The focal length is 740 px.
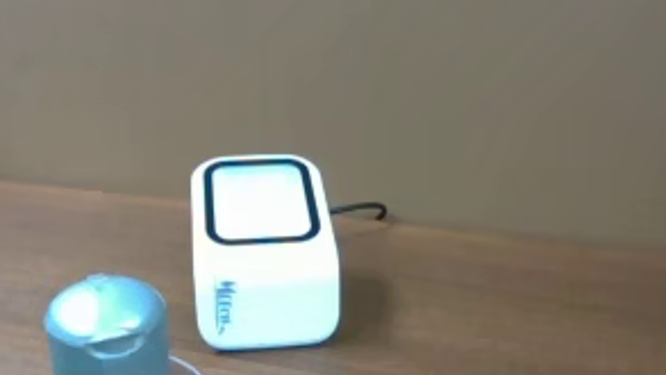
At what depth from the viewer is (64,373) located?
18.7cm

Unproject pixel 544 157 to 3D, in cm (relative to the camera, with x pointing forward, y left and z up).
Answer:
(60.1, -17.0, 2.3)

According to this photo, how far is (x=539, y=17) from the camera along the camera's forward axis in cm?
56.2

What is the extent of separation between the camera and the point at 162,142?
0.68 metres

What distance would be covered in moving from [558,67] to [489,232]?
146 millimetres

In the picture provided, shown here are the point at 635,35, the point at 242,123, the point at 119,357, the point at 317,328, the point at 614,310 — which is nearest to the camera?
the point at 119,357

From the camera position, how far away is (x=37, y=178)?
0.72m

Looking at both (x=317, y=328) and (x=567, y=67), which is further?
(x=567, y=67)

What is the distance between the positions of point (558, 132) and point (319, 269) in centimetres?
25.0

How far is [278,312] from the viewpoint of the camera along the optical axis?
0.45m

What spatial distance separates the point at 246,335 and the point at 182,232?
19.0 centimetres

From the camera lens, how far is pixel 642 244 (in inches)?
23.95

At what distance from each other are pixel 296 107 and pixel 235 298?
0.771 ft

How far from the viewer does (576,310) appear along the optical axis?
513 mm

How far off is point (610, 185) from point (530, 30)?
0.461ft

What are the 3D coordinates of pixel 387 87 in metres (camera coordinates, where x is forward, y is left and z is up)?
(0.609, -0.044, 0.080)

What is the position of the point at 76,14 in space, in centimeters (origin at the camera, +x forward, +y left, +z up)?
(64.8, 22.5, 15.0)

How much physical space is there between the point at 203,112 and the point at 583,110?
1.038 feet

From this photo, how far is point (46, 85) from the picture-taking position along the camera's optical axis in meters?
0.68

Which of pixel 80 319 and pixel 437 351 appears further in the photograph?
pixel 437 351

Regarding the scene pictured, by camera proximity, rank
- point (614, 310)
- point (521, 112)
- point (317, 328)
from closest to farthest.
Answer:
point (317, 328), point (614, 310), point (521, 112)

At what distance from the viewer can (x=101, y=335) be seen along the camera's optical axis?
182mm

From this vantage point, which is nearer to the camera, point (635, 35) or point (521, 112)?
point (635, 35)
